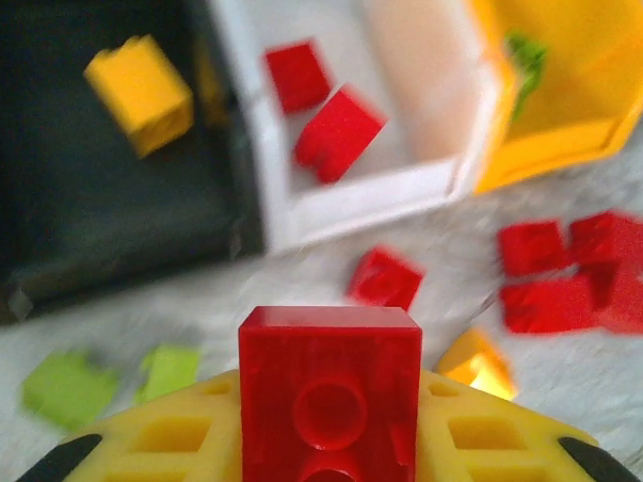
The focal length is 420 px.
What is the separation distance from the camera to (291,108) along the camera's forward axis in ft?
0.79

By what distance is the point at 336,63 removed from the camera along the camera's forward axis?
267 millimetres

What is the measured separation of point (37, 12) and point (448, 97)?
228 millimetres

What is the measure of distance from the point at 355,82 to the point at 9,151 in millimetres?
198

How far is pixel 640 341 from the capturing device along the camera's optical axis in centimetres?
28.4

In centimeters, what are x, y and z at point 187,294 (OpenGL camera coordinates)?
(-7.1, -2.8, -22.0)

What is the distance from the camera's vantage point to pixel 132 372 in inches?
8.13

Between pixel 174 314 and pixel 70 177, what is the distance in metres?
0.09

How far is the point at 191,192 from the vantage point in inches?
9.00

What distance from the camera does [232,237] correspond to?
0.19 meters

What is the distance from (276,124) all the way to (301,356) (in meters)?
0.12

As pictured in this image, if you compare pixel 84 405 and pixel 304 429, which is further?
pixel 84 405

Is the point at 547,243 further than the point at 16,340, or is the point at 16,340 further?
the point at 547,243

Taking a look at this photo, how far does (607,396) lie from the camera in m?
0.27

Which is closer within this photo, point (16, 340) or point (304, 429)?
point (304, 429)

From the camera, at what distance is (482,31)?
20.1 centimetres

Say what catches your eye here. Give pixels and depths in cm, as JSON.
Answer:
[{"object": "red brick", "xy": [330, 375], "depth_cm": 6.3}]

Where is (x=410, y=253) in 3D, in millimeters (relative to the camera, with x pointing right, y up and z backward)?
(54, -7, -256)
